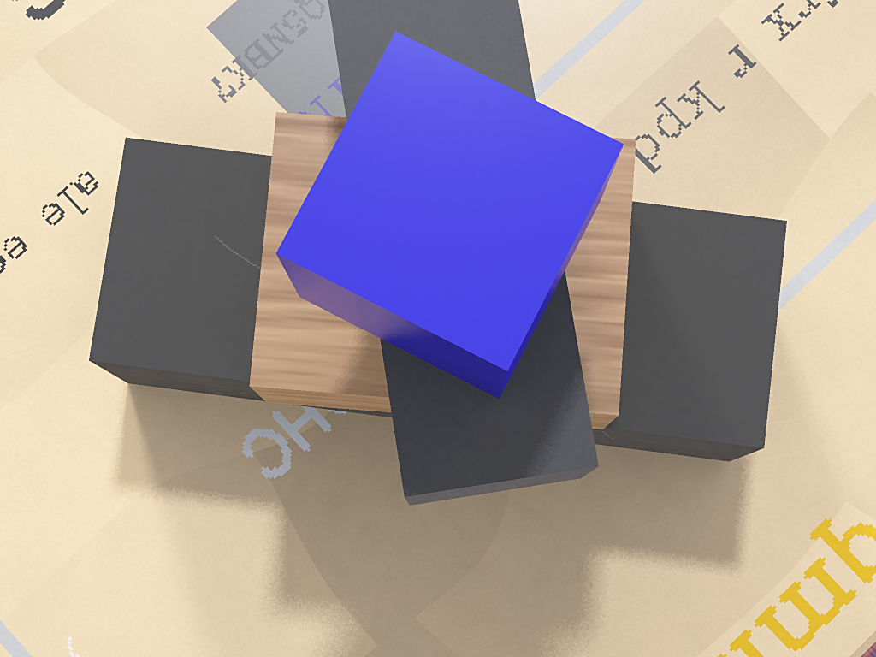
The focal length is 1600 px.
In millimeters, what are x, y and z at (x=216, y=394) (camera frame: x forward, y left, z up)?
(333, 46, -14)

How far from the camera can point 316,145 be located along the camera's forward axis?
276mm

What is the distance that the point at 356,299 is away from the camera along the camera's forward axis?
21.0 centimetres

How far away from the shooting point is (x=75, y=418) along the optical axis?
333 mm

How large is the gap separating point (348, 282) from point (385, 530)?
132 millimetres

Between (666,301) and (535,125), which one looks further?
(666,301)

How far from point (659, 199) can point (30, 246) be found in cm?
13.4

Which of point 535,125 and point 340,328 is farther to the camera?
point 340,328

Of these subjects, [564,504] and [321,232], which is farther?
[564,504]

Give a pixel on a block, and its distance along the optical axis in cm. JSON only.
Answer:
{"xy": [446, 214], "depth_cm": 20.7}

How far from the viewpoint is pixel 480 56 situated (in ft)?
0.802

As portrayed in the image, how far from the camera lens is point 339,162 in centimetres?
20.8

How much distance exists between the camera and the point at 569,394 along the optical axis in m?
0.237

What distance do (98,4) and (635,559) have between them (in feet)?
0.541

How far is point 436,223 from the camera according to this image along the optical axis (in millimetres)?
206

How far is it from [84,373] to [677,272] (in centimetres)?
12.5

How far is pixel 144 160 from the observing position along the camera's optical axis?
0.303 m

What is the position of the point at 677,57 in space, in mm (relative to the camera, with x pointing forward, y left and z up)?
(344, -51, 58)
